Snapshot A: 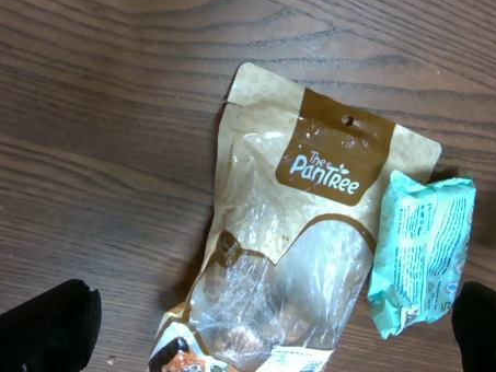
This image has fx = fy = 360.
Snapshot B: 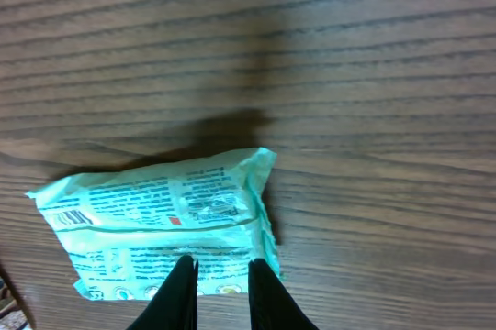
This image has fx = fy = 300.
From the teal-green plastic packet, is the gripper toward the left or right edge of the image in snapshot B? Right.
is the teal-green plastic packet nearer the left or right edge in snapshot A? Right.
